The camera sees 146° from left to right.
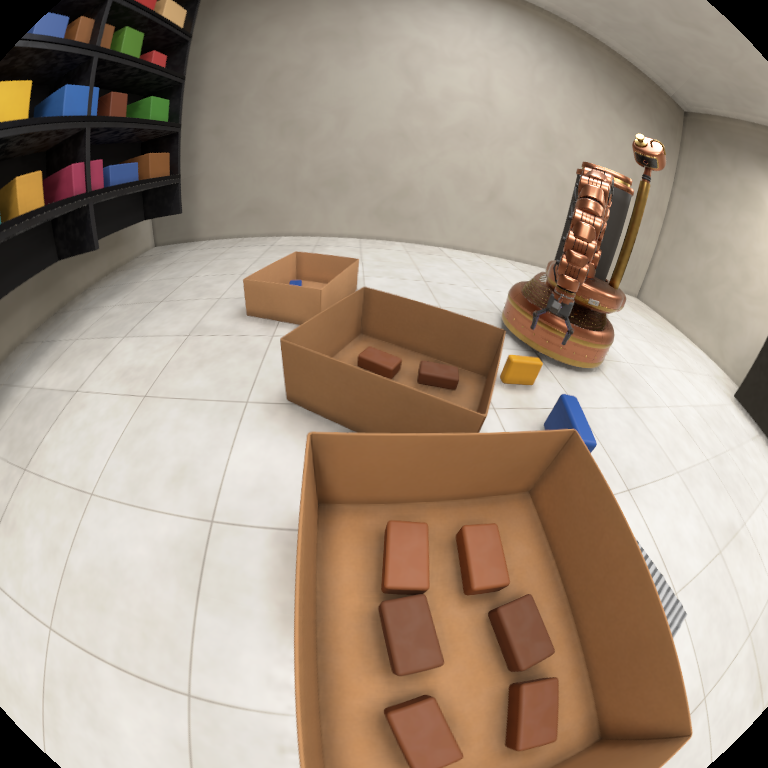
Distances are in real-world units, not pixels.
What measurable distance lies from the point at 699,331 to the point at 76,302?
5.54m

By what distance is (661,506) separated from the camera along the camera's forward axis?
0.58 meters

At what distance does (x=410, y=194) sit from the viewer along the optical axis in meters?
2.20

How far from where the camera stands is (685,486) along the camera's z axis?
63.0cm

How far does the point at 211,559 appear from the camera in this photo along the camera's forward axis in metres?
0.42

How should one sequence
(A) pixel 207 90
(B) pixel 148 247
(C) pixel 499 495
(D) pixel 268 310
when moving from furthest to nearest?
(B) pixel 148 247 → (A) pixel 207 90 → (D) pixel 268 310 → (C) pixel 499 495

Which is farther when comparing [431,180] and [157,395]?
[431,180]

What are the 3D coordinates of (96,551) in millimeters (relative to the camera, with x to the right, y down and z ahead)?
(-589, 343, 346)

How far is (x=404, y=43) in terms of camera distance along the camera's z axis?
1.28 m

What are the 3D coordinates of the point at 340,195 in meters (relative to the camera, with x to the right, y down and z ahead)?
(-0.361, -1.566, 2.158)

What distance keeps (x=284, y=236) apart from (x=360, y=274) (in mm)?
1217

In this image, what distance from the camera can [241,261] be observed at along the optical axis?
5.597 feet

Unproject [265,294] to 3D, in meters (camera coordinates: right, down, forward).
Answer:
(-0.447, -0.338, 1.047)

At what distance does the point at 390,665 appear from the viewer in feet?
1.05

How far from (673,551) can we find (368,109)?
304.3 cm

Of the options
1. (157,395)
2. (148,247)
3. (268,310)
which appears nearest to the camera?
(157,395)

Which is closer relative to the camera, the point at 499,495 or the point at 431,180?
the point at 499,495

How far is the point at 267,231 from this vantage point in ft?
7.47

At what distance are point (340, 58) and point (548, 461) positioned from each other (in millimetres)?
2909

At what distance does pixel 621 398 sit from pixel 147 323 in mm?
2052

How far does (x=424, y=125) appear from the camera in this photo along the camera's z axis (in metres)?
1.80

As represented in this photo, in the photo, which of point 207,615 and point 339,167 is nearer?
point 207,615

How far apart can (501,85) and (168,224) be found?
3225 mm
